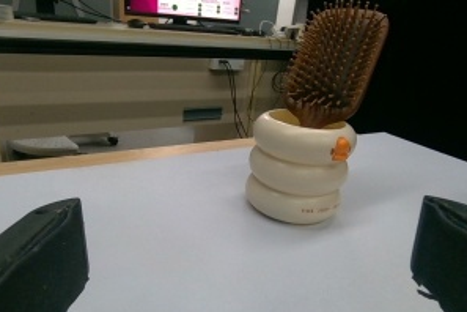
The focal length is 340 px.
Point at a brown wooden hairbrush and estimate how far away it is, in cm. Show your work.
Position in the image: (335, 62)
Opposite edges: (297, 50), (369, 78)
Apparent span = √((369 - 297)² + (78 - 50)²) = 77 px
Physical span ≈ 7.8 cm
Distance = focal length × physical span / apparent span = 340 × 7.8 / 77 = 34.4 cm
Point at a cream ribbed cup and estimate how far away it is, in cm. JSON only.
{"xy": [301, 167], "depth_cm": 32.1}
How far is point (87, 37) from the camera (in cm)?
124.1
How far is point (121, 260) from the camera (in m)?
0.276
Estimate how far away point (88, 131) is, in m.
1.449
